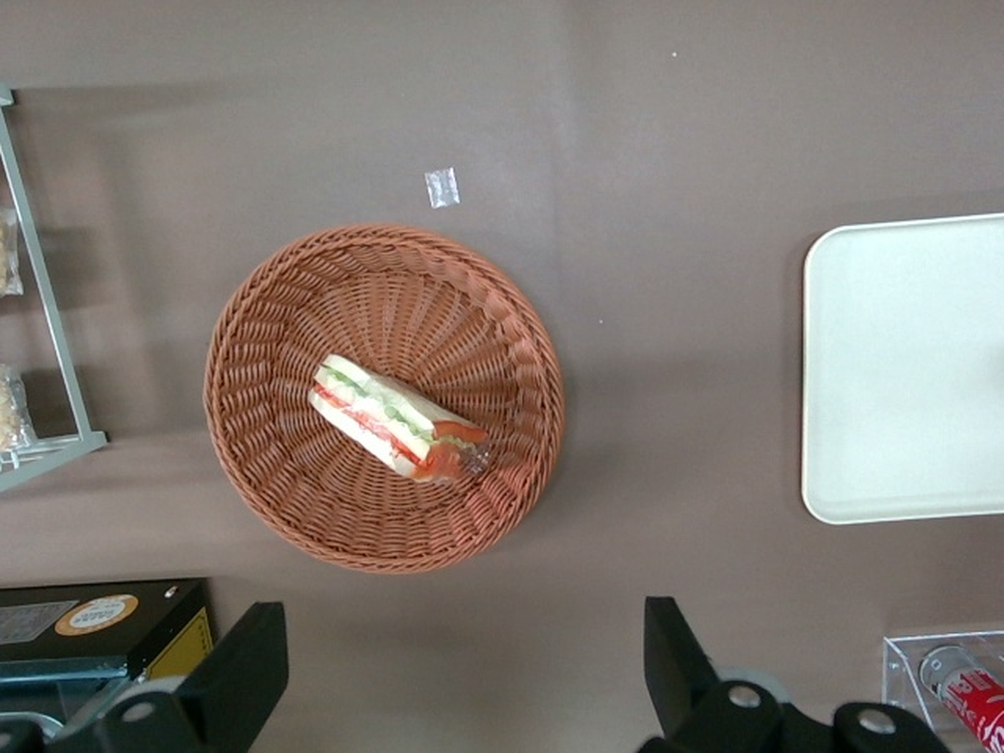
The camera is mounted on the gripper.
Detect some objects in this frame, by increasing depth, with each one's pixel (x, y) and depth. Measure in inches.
wrapped sandwich: [419, 440]; 17.0 in
clear plastic food package: [10, 281]; 18.3 in
clear plastic food package: [16, 430]; 19.3 in
black box: [60, 647]; 19.3 in
brown wicker basket: [421, 308]; 20.5 in
white tray: [904, 374]; 20.9 in
gray metal rack: [44, 455]; 21.6 in
red soda can: [951, 673]; 22.0 in
clear plastic container: [904, 686]; 23.2 in

